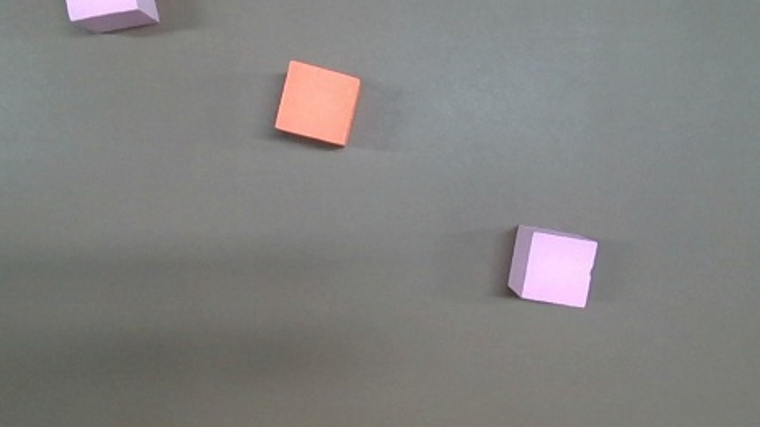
In this image, is the orange block narrower than 40 millimeters?
No
